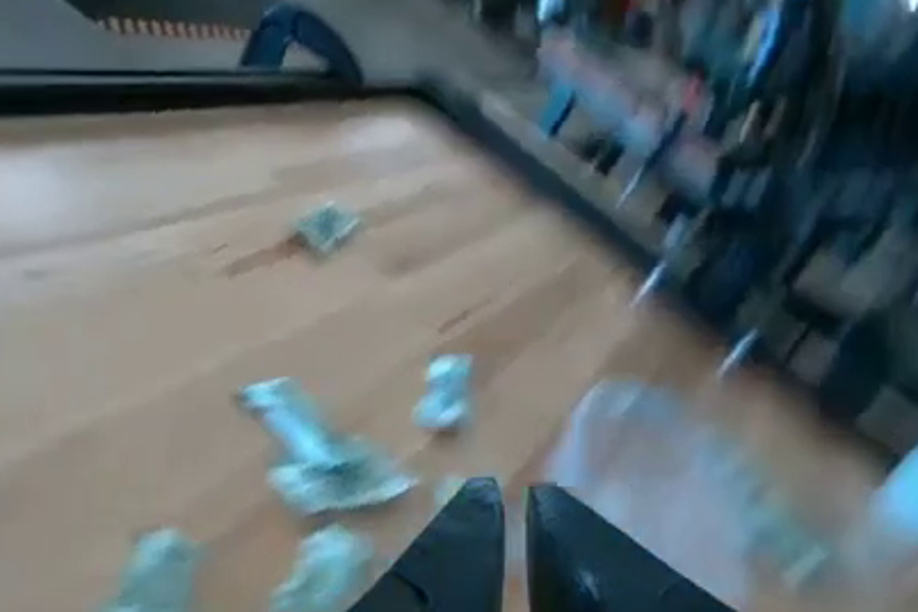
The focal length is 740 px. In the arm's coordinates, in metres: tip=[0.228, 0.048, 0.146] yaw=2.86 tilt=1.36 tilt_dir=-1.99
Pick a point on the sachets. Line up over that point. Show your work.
Sachets: at (309, 444)
Going straight down, the gripper lands: below the image
Offset right in the image ≈ 0.000 m
Offset up in the image ≈ 0.172 m
Image right, in the arm's axes = (cos(yaw), sin(yaw)) = (cos(2.86), sin(2.86)) = (-0.961, 0.278)
Image up, in the arm's axes = (-sin(yaw), cos(yaw)) = (-0.278, -0.961)
Move = offset right · image right + offset up · image up = 0.000 · (-0.961, 0.278) + 0.172 · (-0.278, -0.961) = (-0.048, -0.165) m
Goal = tip + move = (0.228, 0.048) + (-0.048, -0.165) = (0.180, -0.117) m
Distance to move = √((-0.048)² + (-0.165)²) = 0.172 m
Already lined up (within 0.02 m)? 0.172 ≥ 0.02, so no
